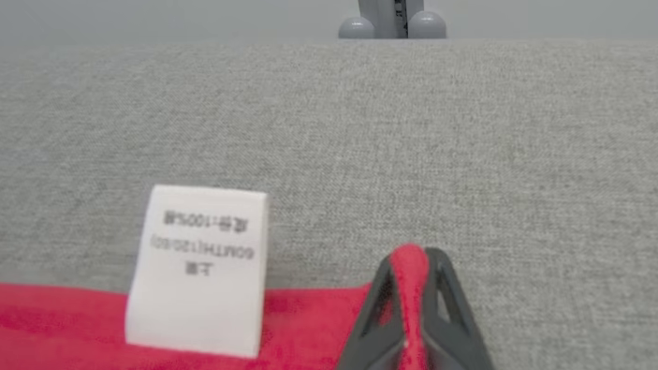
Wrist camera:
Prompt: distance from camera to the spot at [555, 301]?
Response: 9.4 cm

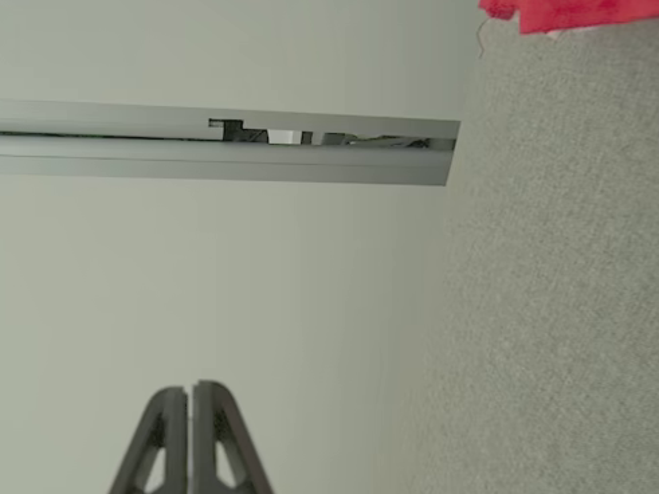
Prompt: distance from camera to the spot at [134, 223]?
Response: 60.3 cm

